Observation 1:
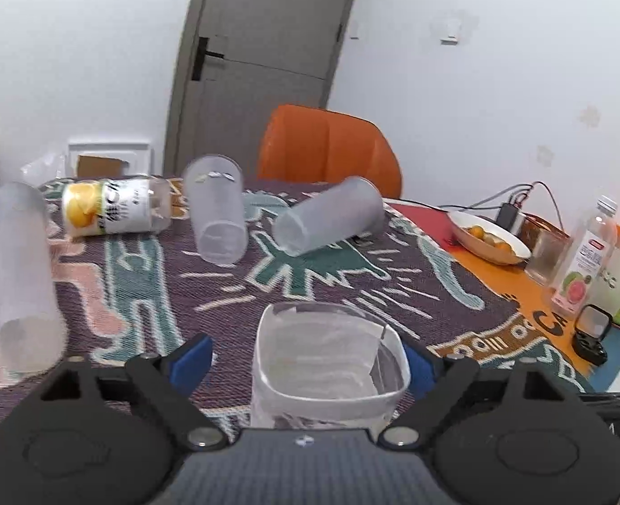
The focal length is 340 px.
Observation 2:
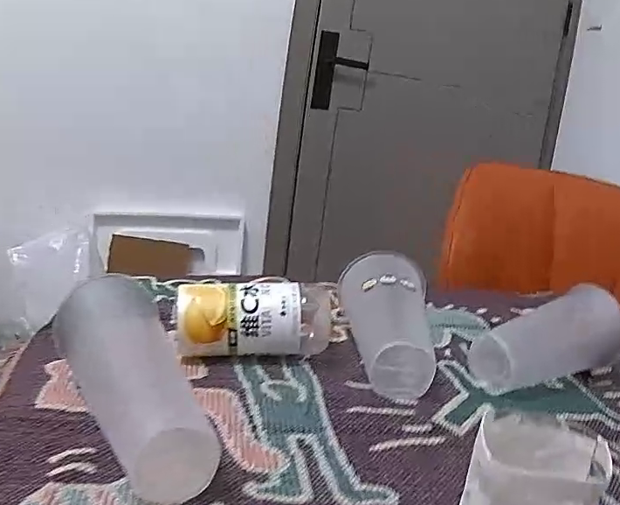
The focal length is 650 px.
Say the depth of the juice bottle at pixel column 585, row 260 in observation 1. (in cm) around 41.6 centimeters
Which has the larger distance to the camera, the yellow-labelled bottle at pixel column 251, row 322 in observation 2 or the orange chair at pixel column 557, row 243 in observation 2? the orange chair
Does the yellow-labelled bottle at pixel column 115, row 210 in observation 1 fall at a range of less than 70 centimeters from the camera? yes
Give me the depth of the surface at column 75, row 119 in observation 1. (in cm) around 127.1 centimeters
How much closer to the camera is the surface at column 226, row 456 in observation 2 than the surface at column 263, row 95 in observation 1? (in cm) 123.6 centimeters
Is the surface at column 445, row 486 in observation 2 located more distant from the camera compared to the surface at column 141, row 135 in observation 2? no
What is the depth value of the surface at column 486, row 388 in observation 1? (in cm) around 8.1 centimeters
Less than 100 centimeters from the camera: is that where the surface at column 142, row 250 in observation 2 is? no
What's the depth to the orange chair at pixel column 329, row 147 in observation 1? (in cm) around 96.1 centimeters
